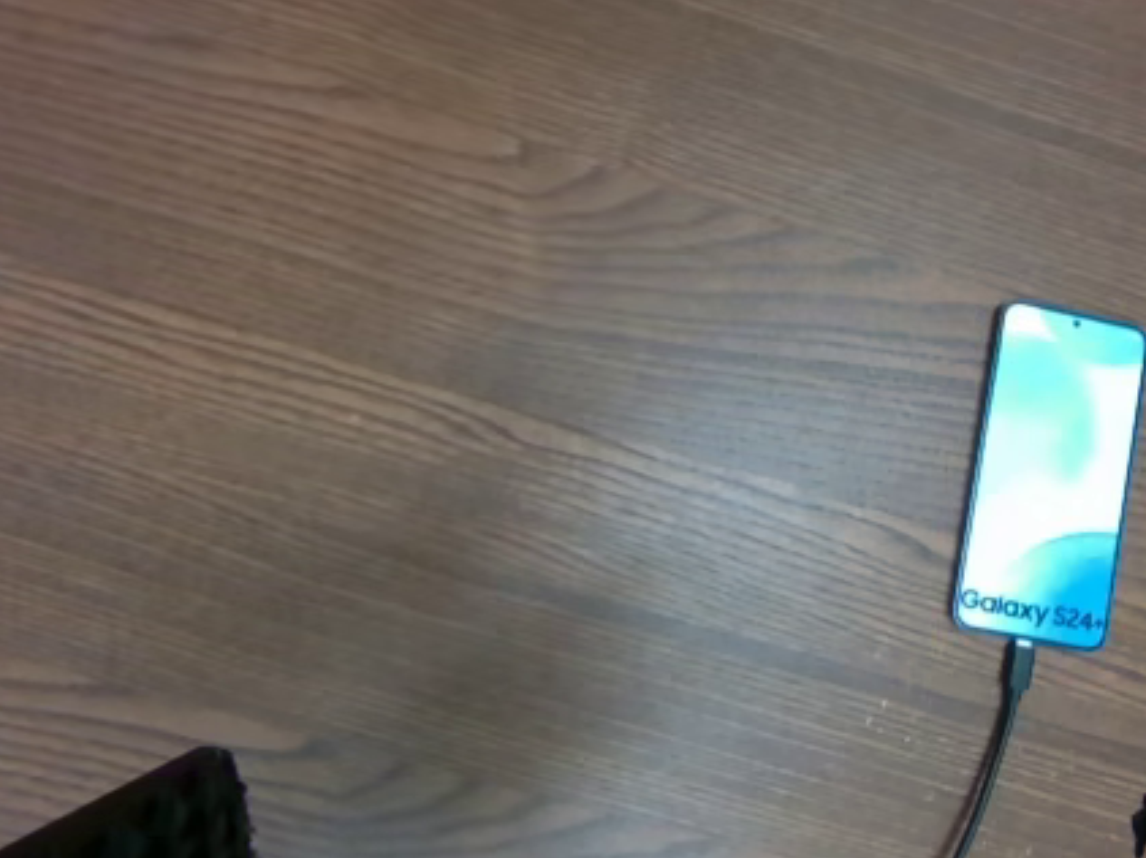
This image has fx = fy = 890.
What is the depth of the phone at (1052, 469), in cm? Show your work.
Real size ≈ 15.6 cm
Edges: (1026, 637), (1078, 313)
Apparent size = √((1078 - 1026)² + (637 - 313)²) = 328 px
Depth = focal length · real size / apparent size = 890 · 15.6 / 328 = 42.3 cm
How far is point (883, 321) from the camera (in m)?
0.42
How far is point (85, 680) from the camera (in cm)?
37.5
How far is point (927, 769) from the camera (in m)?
0.41
